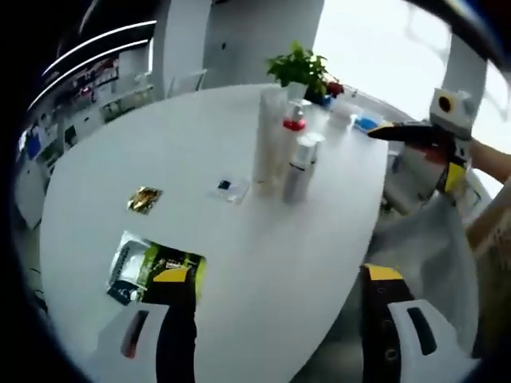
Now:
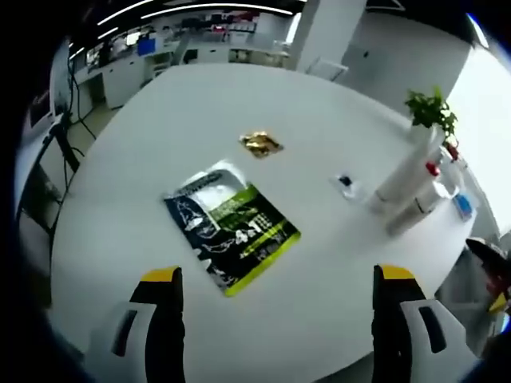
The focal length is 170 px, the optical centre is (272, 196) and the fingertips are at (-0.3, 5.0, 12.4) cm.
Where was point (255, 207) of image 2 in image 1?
[162, 258]
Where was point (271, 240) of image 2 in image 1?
[188, 274]
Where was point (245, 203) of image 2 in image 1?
[154, 259]
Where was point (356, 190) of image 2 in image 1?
[237, 187]
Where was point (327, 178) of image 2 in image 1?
[207, 193]
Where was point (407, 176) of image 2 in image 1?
[269, 148]
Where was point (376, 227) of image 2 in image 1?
[273, 207]
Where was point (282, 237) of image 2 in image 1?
[194, 267]
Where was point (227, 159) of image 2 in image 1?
[126, 231]
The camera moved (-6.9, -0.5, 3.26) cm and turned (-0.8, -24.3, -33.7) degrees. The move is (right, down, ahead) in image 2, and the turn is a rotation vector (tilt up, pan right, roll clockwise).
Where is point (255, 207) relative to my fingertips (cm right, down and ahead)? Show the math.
Same point in image 1: (162, 258)
Lens distortion: too large to triangulate
Depth ≈ 22.1 cm
Right of the camera = (x - centre x) × depth / focal length = (255 - 272) × 22.1 / 170 = -2.2 cm
Down from the camera = (y - centre y) × depth / focal length = (207 - 196) × 22.1 / 170 = 1.4 cm
From the fingertips = (right, down, depth) - fingertips = (-2.2, 1.4, 22.1) - (-0.3, 5.0, 12.4) = (-1.9, -3.6, 9.7) cm
Between the fingers? no
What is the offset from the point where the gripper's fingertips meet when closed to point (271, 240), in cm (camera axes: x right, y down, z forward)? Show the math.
Same point in image 1: (188, 274)
Lens distortion: too large to triangulate
Depth ≈ 20.0 cm
Right of the camera = (x - centre x) × depth / focal length = (271 - 272) × 20.0 / 170 = -0.1 cm
Down from the camera = (y - centre y) × depth / focal length = (240 - 196) × 20.0 / 170 = 5.2 cm
From the fingertips = (right, down, depth) - fingertips = (-0.1, 5.2, 20.0) - (-0.3, 5.0, 12.4) = (0.2, 0.2, 7.6) cm
Between the fingers? no
